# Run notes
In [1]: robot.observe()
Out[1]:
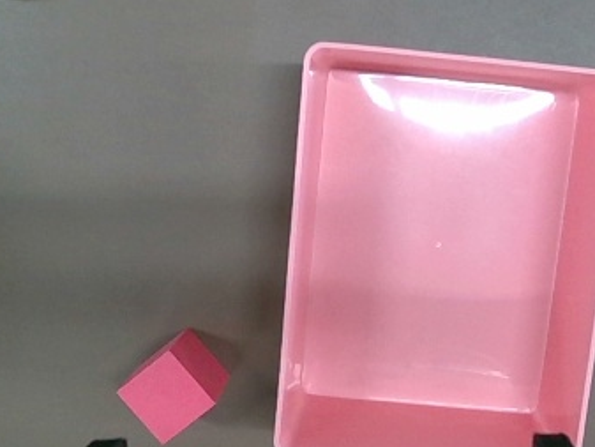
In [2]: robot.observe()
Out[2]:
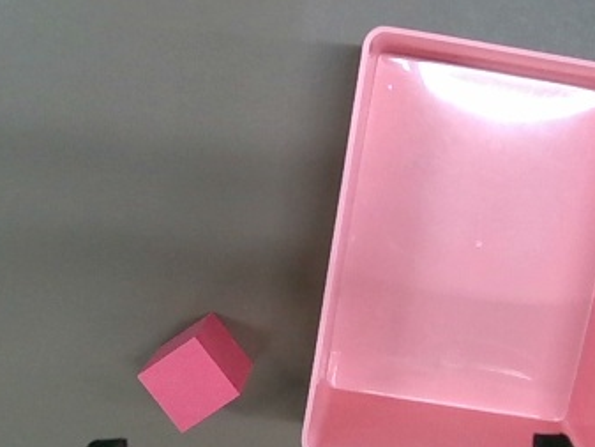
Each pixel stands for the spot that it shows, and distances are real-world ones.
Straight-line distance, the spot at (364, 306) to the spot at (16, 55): 14.1 inches.
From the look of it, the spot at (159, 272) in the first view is 25.0 inches from the camera.
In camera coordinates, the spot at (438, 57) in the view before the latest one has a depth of 18.8 inches.
